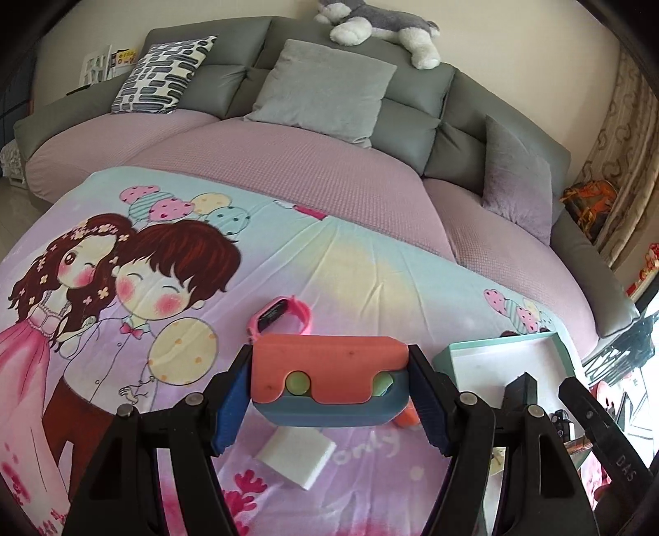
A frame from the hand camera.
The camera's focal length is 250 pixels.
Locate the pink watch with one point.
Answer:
<277, 312>
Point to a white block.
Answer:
<295, 456>
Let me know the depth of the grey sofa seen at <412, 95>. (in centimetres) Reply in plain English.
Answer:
Estimated at 72.2cm.
